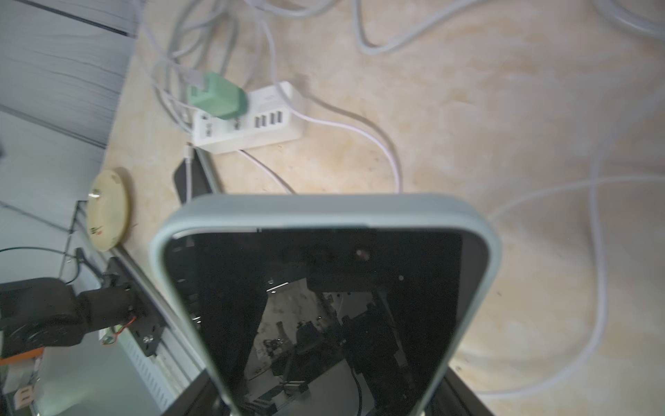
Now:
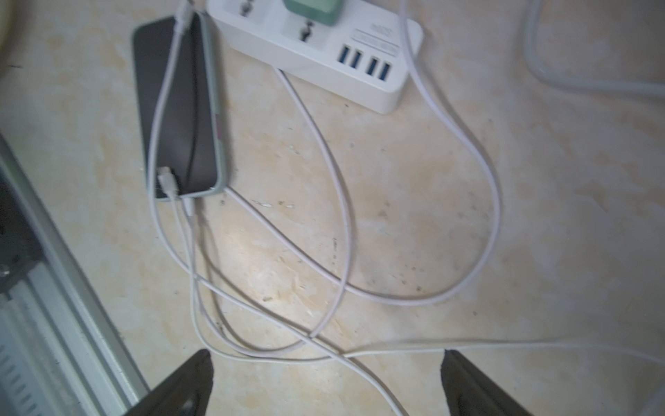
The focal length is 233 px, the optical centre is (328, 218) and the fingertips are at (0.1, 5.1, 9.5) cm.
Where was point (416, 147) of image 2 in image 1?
[325, 145]
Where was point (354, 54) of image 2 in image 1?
[262, 119]
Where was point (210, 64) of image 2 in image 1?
[207, 169]
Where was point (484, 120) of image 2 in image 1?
[358, 100]
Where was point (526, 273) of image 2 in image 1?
[435, 182]
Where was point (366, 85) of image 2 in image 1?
[274, 130]
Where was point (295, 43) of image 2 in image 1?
[234, 133]
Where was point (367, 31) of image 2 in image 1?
[264, 102]
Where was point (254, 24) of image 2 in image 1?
[214, 136]
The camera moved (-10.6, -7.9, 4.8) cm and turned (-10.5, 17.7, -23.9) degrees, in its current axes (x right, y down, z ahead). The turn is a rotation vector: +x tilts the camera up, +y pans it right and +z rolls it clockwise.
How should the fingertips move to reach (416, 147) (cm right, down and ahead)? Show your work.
Match in image 1: (325, 145)
Lens distortion: small
Without the rotation = (325, 145) rotated by (10.5, -17.7, 23.9) degrees = (293, 82)
Disparity in x = 293 - 416 = -123 px
Pixels from centre = 293 - 328 = -35 px
Depth = (focal length * move right - pixels from centre * move ahead) / disparity = (233 * (-10.6) - (-35) * 4.8) / (-123) = (-2469.8 - (-168)) / (-123) = -2301.8 / (-123) = 18.7 cm
Right of the camera: about 7.0 cm
Down from the camera: about -5.3 cm
From the fingertips = (right, down, depth) - fingertips = (7.0, -5.3, 18.7) - (0.1, 5.1, 9.5) = (6.9, -10.4, 9.2) cm
Between the fingers? no
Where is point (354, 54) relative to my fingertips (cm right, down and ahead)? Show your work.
Match in image 1: (262, 119)
Lens distortion: small
Without the rotation = (262, 119) rotated by (10.5, -17.7, 23.9) degrees = (234, 6)
Disparity in x = 234 - 354 = -120 px
Pixels from centre = 234 - 328 = -94 px
Depth = (focal length * move right - pixels from centre * move ahead) / disparity = (233 * (-10.6) - (-94) * 4.8) / (-120) = (-2469.8 - (-451.2)) / (-120) = -2018.6 / (-120) = 16.8 cm
Right of the camera: about 1.8 cm
Down from the camera: about -11.0 cm
From the fingertips = (right, down, depth) - fingertips = (1.8, -11.0, 16.8) - (0.1, 5.1, 9.5) = (1.7, -16.1, 7.3) cm
Between the fingers? no
